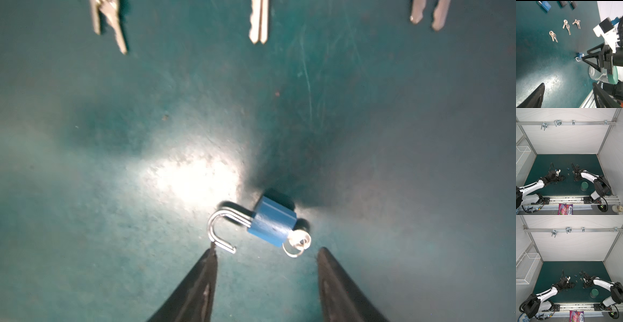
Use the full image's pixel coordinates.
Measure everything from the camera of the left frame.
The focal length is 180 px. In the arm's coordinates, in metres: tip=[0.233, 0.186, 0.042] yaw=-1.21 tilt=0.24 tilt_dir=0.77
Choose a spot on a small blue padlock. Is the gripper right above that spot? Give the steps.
Small blue padlock: pixel (272, 222)
Where the gripper would land: (268, 232)
Offset right in the picture ≈ 0.002 m
Offset up in the picture ≈ 0.006 m
Picture right, in the arm's axes = (cos(yaw), sin(yaw)) = (cos(-1.21), sin(-1.21)) = (0.353, -0.936)
Picture up, in the arm's axes = (-sin(yaw), cos(yaw)) = (0.936, 0.353)
Move = offset right × picture right + offset up × picture up = 0.002 × (0.353, -0.936) + 0.006 × (0.936, 0.353) = (0.006, 0.000) m
Goal = tip + move = (0.233, 0.186) + (0.006, 0.000) = (0.239, 0.186) m
Distance to move = √(0.006² + 0.000²) = 0.006 m
Lined up (within 0.02 m)? 0.006 < 0.02, so yes
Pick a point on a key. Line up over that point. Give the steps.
Key: pixel (300, 240)
Where the gripper would land: (268, 232)
Offset right in the picture ≈ 0.021 m
Offset up in the picture ≈ -0.013 m
Picture right, in the arm's axes = (cos(yaw), sin(yaw)) = (cos(-1.21), sin(-1.21)) = (0.353, -0.936)
Picture up, in the arm's axes = (-sin(yaw), cos(yaw)) = (0.936, 0.353)
Move = offset right × picture right + offset up × picture up = 0.021 × (0.353, -0.936) + (-0.013) × (0.936, 0.353) = (-0.005, -0.024) m
Goal = tip + move = (0.233, 0.186) + (-0.005, -0.024) = (0.228, 0.162) m
Distance to move = √((-0.005)² + (-0.024)²) = 0.025 m
Lined up before moving (within 0.02 m)? 0.025 ≥ 0.02, so no
